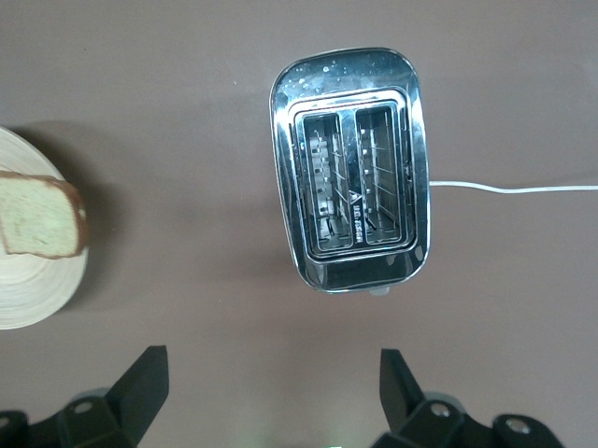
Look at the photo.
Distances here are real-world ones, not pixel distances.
- distance between pixel (366,143) and pixel (481,327): 16.3 inches
- pixel (189,15) depth (from camera): 19.6 inches
- pixel (481,327) vs pixel (366,143) nearer camera: pixel (366,143)
- 3D distance between pixel (345,287) and pixel (235,200): 9.6 inches
- pixel (235,200) observed depth: 22.0 inches
- pixel (345,287) camera distance: 15.7 inches
- viewer distance to pixel (391,163): 15.0 inches
- pixel (382,99) depth value: 13.9 inches
